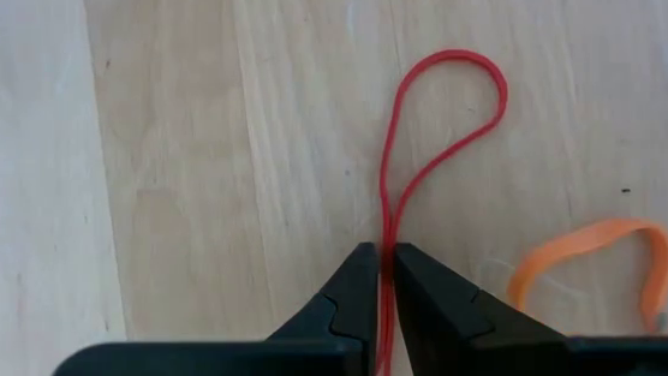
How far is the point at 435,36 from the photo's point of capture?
0.108 m

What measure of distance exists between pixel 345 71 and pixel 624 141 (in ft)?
0.256

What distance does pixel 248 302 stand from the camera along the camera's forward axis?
115mm

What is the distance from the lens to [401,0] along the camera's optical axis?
10.9cm

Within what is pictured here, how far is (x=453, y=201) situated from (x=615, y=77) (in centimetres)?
5.4

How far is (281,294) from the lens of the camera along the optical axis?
11.4cm

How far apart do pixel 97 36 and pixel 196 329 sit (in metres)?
0.095

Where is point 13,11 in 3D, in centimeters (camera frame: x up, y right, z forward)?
(5.6, -10.2, 12.6)

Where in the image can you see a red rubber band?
(457, 53)

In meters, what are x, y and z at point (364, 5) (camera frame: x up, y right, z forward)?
(0.052, 0.009, 0.111)

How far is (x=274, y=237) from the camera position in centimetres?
11.4

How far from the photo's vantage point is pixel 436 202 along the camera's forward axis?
0.353 ft

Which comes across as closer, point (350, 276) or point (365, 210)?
point (350, 276)

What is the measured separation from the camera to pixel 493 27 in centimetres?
10.6

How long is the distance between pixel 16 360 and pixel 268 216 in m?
0.095

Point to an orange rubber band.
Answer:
[595,239]

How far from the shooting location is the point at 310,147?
0.113 m

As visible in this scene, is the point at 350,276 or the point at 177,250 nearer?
the point at 350,276
